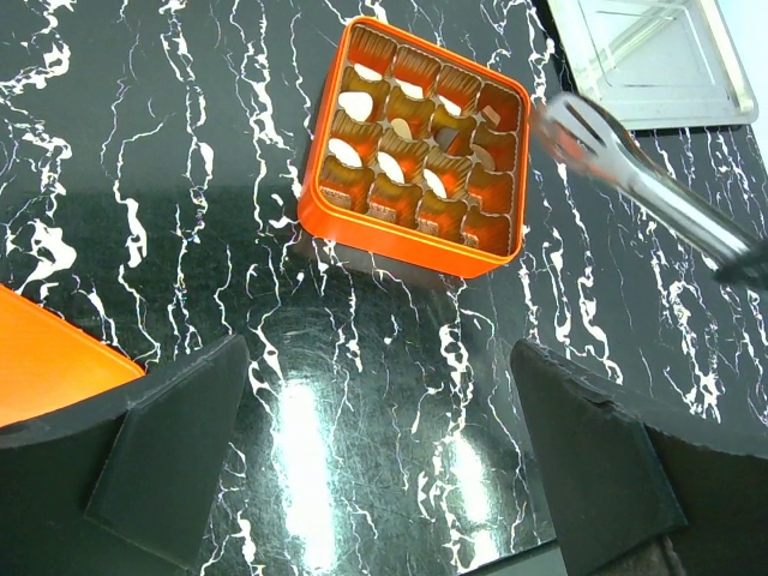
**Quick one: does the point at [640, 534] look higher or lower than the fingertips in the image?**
lower

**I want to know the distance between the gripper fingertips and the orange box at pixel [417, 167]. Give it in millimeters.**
298 mm

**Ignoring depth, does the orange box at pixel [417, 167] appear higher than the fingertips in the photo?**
yes

